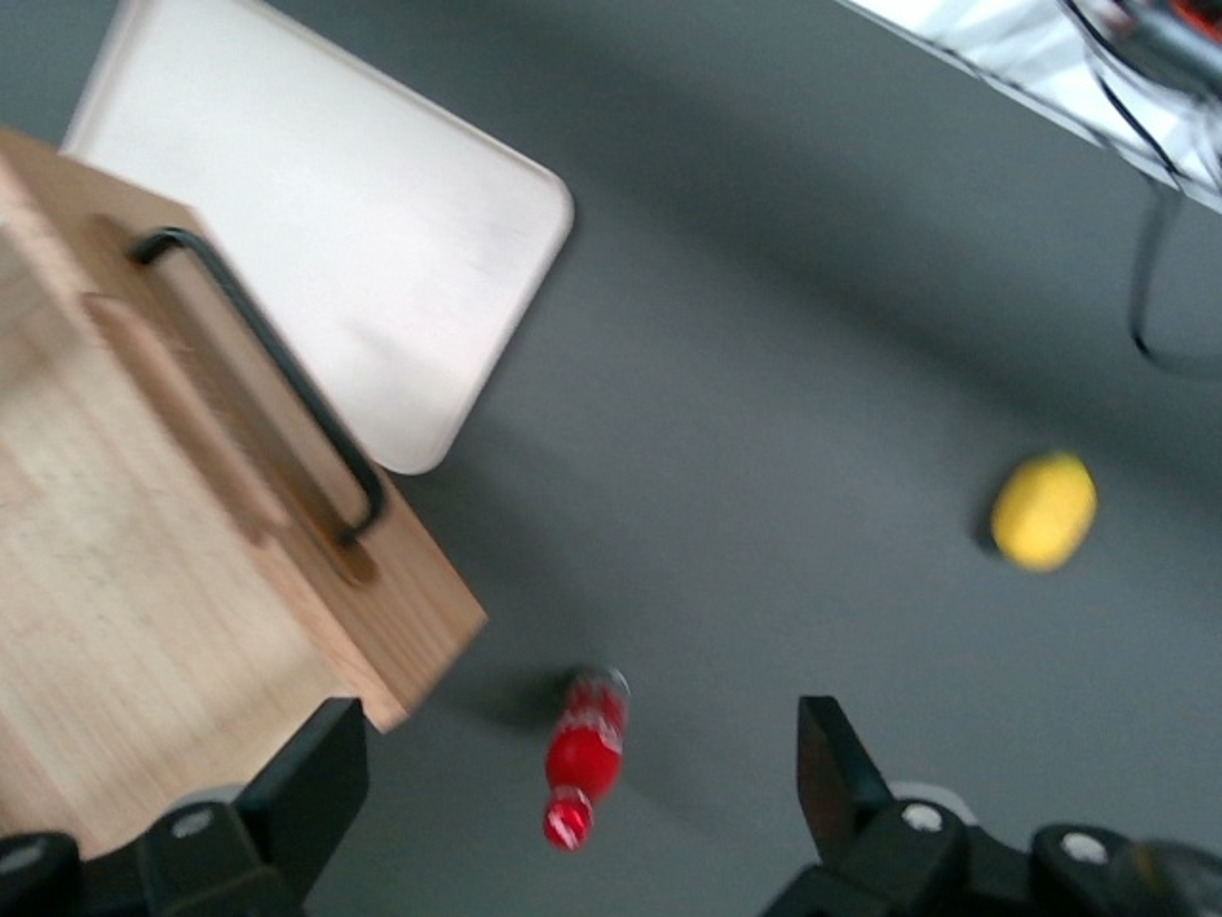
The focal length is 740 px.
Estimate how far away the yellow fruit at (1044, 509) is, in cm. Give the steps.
Actual size ≈ 9.1 cm
Edge pixels: (1014, 561), (1076, 457)
Apparent size = √((1076 − 1014)² + (561 − 457)²) = 121 px
Depth = focal length × actual size ÷ apparent size = 740 × 9.1 ÷ 121 = 55.7 cm
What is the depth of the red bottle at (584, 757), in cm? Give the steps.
Actual size ≈ 5.0 cm
Edge pixels: (549, 746), (618, 769)
Apparent size = √((618 − 549)² + (769 − 746)²) = 73 px
Depth = focal length × actual size ÷ apparent size = 740 × 5.0 ÷ 73 = 50.7 cm
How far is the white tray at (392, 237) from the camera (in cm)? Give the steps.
Actual size ≈ 38.8 cm
Edge pixels: (86, 94), (505, 341)
Apparent size = √((505 − 86)² + (341 − 94)²) = 486 px
Depth = focal length × actual size ÷ apparent size = 740 × 38.8 ÷ 486 = 59.1 cm
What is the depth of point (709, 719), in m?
0.62
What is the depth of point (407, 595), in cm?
34.1
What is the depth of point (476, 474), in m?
0.61
